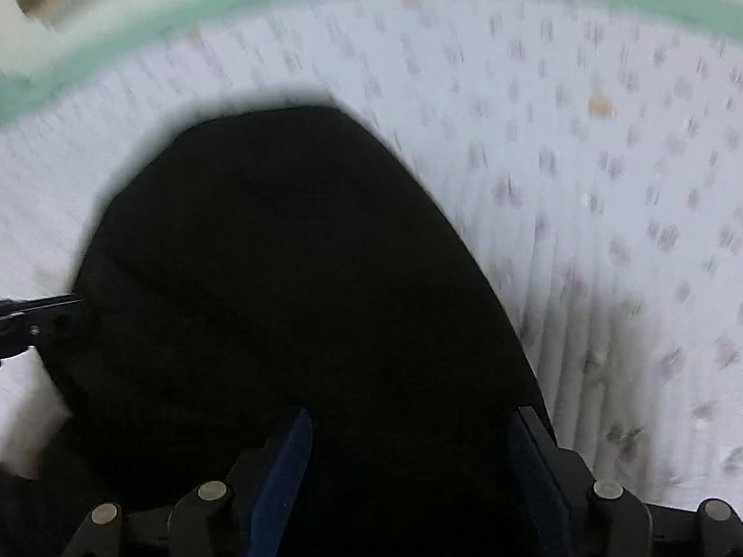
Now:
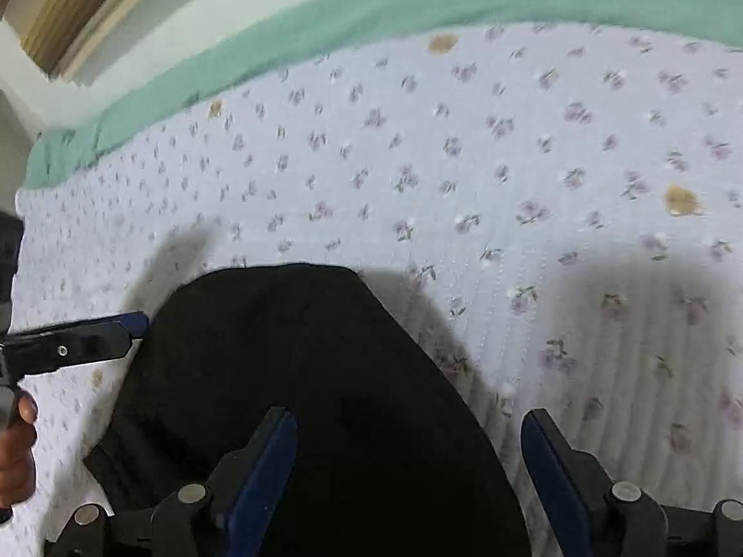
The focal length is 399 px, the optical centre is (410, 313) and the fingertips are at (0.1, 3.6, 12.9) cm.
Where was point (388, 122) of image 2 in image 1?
[359, 50]
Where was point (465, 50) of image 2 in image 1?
[428, 0]
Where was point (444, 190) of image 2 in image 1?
[405, 100]
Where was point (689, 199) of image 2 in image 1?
[605, 106]
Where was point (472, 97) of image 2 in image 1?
[432, 34]
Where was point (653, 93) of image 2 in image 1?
[578, 42]
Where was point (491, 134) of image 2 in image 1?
[446, 61]
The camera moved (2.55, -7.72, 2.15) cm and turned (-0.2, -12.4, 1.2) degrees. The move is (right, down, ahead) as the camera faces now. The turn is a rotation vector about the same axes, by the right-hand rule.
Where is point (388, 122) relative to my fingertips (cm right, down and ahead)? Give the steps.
Same point in image 1: (359, 50)
Lens distortion: too large to triangulate
Depth ≈ 22.3 cm
Right of the camera ≈ -1.4 cm
Down from the camera ≈ -11.7 cm
From the fingertips = (right, down, depth) - fingertips = (-1.4, -11.7, 22.3) - (0.1, 3.6, 12.9) = (-1.5, -15.3, 9.4) cm
Would the fingertips close on that exact spot? no
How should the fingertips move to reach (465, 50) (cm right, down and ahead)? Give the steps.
Same point in image 1: (428, 0)
Lens distortion: too large to triangulate
Depth ≈ 21.8 cm
Right of the camera ≈ 3.6 cm
Down from the camera ≈ -17.3 cm
From the fingertips = (right, down, depth) - fingertips = (3.6, -17.3, 21.8) - (0.1, 3.6, 12.9) = (3.5, -20.9, 8.9) cm
Would the fingertips close on that exact spot? no
